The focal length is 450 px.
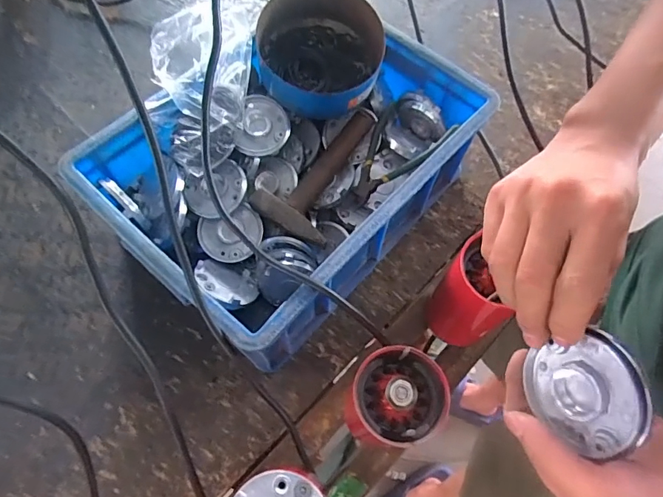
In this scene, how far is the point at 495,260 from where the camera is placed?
0.263 metres

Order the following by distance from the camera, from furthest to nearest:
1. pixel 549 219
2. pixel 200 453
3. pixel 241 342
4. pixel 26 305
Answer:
pixel 26 305, pixel 200 453, pixel 241 342, pixel 549 219

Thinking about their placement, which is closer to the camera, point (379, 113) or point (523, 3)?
point (379, 113)

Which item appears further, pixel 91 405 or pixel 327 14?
pixel 327 14

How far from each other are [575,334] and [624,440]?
0.201 ft

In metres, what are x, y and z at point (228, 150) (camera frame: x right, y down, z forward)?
(-0.114, -0.109, 0.496)

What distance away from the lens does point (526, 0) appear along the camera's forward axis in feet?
2.653

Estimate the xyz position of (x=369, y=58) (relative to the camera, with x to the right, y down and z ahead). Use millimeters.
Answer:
(48, -239, 560)

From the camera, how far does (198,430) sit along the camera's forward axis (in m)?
0.491

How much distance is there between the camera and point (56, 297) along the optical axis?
55.2cm

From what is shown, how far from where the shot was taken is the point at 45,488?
0.471 meters

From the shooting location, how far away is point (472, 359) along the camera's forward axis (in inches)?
21.23

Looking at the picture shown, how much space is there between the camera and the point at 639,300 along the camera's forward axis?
1.280ft

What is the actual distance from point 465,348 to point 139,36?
0.705m

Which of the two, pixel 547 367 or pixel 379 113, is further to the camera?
pixel 379 113

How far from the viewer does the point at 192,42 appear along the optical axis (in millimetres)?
464

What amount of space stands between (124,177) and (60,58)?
391 mm

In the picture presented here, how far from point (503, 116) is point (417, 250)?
283 mm

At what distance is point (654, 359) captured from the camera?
1.064ft

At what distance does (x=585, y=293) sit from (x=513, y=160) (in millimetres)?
483

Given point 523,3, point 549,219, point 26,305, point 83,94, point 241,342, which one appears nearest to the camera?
point 549,219

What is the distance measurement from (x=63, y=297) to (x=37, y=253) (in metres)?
0.084

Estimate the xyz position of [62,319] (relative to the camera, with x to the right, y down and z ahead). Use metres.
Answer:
(-0.327, 0.086, 0.541)
